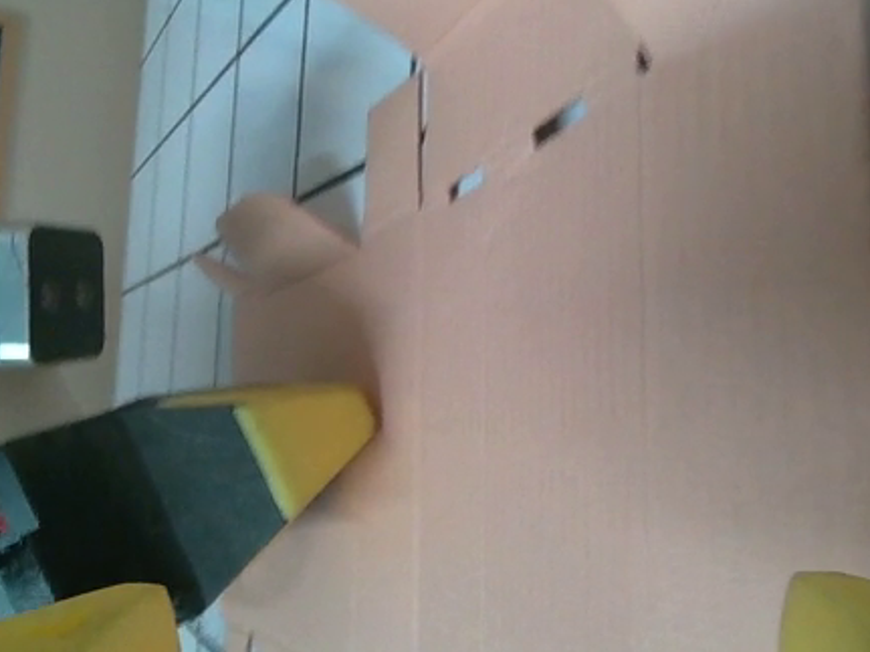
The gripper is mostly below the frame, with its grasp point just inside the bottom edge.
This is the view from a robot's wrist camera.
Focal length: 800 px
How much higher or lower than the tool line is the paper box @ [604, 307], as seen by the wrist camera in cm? 0.2 cm up.
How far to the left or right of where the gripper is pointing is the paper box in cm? 2.8 cm right.
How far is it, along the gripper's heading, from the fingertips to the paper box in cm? Roughly 8.2 cm.
